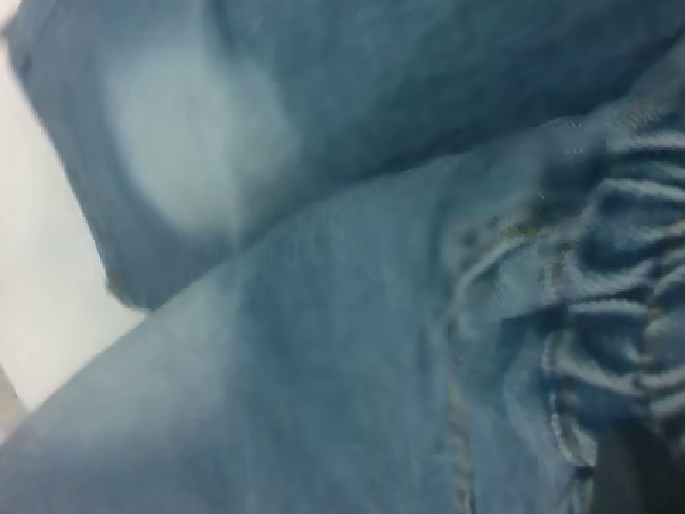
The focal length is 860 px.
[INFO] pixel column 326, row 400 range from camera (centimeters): 22
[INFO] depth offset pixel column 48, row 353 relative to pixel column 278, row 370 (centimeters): 55
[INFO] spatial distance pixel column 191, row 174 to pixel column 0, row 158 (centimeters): 30
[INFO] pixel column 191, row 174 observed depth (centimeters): 40
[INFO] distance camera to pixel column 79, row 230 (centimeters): 58
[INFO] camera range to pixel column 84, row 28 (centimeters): 43
